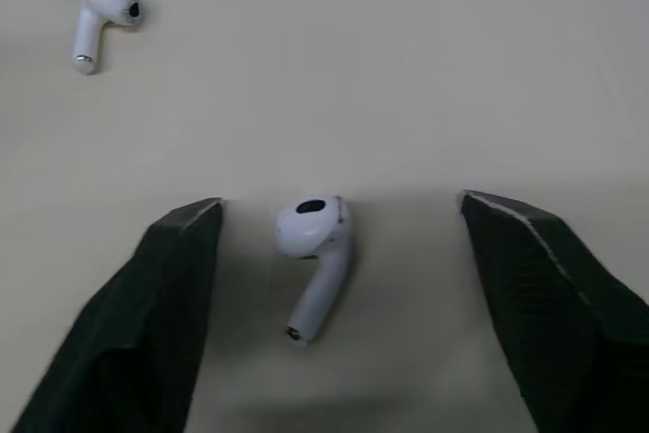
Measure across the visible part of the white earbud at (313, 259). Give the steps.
Real size ≈ 2.8 cm
Edges: (313, 198), (313, 337)
Apparent size = 337 - 198 = 139 px
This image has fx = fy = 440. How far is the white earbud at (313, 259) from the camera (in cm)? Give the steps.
Depth = focal length · real size / apparent size = 440 · 2.8 / 139 = 8.9 cm
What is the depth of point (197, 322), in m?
0.077
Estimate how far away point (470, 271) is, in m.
0.095
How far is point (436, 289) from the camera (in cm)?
9.3
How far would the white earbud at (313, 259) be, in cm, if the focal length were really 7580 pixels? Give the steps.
Depth = focal length · real size / apparent size = 7580 · 2.8 / 139 = 152.7 cm
